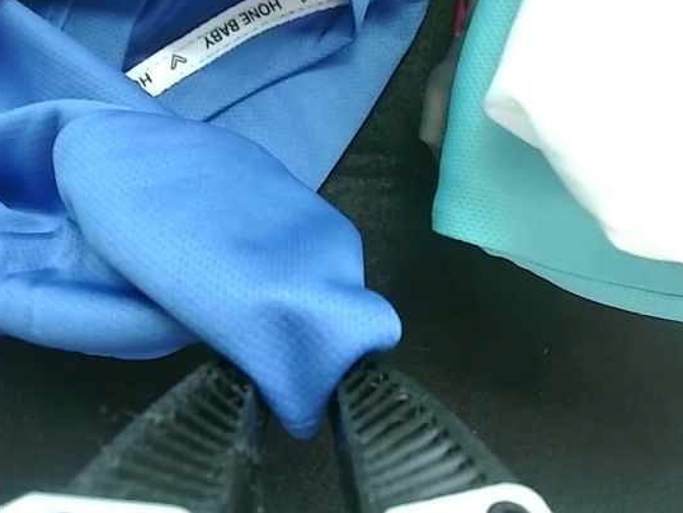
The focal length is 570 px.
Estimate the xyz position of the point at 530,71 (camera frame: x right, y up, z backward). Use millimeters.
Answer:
(39, 38, -119)

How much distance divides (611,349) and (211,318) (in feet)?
0.518

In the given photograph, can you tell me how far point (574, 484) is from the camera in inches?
8.24

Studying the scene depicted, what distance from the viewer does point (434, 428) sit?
0.096 meters

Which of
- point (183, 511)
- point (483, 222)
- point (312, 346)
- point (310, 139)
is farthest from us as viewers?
point (310, 139)

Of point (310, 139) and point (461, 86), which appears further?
point (310, 139)

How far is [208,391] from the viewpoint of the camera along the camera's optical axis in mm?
103

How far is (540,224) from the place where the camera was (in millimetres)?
141

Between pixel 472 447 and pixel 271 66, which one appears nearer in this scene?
pixel 472 447

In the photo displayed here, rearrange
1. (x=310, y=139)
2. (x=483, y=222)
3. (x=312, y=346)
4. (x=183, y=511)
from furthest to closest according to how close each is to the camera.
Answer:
(x=310, y=139)
(x=483, y=222)
(x=312, y=346)
(x=183, y=511)

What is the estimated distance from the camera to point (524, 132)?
0.400ft

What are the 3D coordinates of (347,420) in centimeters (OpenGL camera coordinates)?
(0.1, -2.8, -9.9)

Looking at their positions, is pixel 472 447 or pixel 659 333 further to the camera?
pixel 659 333

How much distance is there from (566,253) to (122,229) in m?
0.102

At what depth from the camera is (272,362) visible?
0.356ft

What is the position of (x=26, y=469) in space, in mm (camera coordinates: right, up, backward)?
(-103, -69, -188)

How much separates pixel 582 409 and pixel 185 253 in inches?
6.33

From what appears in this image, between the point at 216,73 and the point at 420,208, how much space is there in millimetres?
80

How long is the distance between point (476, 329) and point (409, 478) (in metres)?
0.121

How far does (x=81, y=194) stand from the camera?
0.112m

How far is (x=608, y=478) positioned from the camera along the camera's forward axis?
211 mm

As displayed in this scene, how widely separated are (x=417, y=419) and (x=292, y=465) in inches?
4.37

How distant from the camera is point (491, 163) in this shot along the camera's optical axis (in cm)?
14.1
